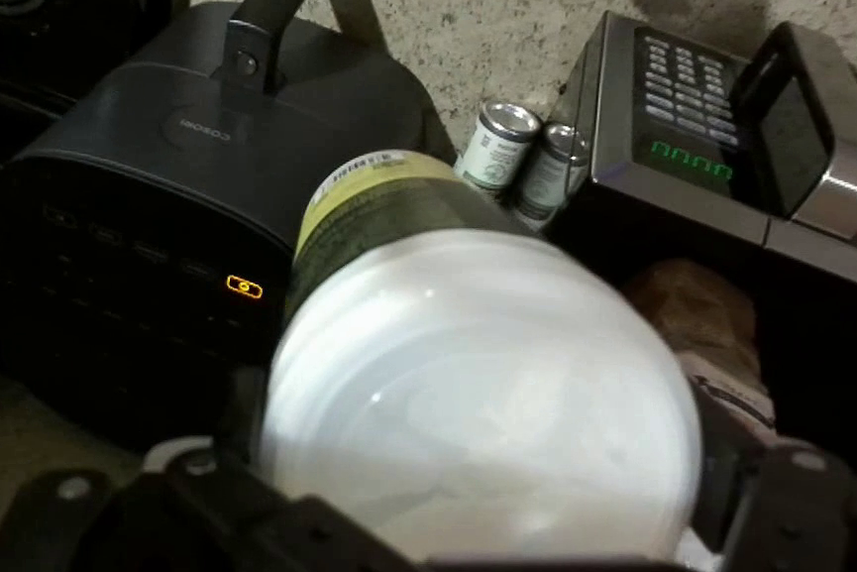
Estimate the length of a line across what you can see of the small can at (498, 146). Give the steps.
Physical size: about 4.6 cm
Edges: (474, 133), (522, 160)
Size in pixels = sqrt((522 - 474)^2 + (160 - 133)^2) = 55 px
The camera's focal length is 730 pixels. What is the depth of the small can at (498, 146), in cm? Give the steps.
Distance from the camera = focal length * physical size / size in pixels = 730 * 4.6 / 55 = 61.1 cm
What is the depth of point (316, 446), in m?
0.131
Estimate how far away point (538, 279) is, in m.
0.129
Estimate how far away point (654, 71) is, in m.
0.455
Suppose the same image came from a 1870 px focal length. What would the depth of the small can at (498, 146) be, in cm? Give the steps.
Distance from the camera = focal length * physical size / size in pixels = 1870 * 4.6 / 55 = 156.4 cm
